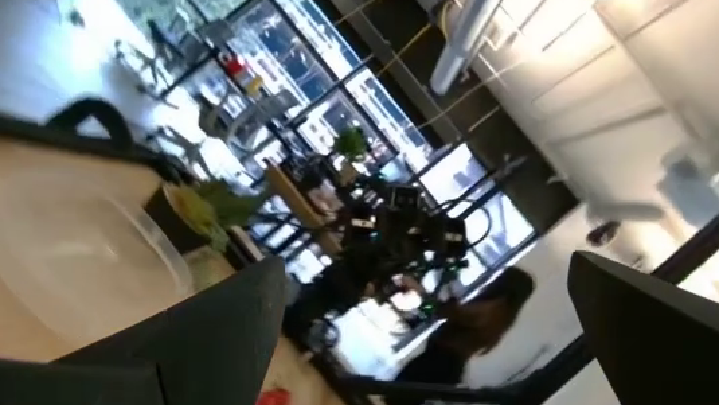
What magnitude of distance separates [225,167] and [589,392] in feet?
12.243

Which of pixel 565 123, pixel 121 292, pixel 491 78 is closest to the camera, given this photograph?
pixel 121 292

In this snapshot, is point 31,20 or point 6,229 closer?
point 6,229

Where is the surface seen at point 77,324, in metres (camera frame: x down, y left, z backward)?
(0.091, 0.211, -0.337)

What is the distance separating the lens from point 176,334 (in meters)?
0.068

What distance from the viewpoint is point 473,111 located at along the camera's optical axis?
4840 millimetres

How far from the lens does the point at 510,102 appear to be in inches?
188.61

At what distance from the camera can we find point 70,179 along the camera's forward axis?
1.620 feet

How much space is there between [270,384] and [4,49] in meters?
2.904

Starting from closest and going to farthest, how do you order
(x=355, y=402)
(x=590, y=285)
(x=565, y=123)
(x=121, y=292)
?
(x=590, y=285) → (x=121, y=292) → (x=355, y=402) → (x=565, y=123)

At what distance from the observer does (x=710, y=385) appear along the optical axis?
0.063 m

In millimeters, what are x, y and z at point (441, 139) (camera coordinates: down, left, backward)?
(-702, -916, -4790)

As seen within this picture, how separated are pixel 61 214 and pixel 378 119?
4.421 meters

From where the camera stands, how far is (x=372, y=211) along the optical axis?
623 millimetres

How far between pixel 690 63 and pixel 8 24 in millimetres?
4275

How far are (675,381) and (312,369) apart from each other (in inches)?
28.11

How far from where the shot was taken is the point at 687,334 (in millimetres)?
66

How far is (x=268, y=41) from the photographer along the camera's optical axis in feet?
15.257

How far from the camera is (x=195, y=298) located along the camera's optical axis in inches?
3.27

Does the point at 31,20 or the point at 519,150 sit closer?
the point at 31,20

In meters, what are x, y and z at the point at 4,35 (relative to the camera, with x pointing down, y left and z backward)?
(-0.973, 2.063, -2.635)

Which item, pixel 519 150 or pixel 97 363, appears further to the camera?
pixel 519 150

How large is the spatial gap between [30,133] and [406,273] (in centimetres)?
50.5
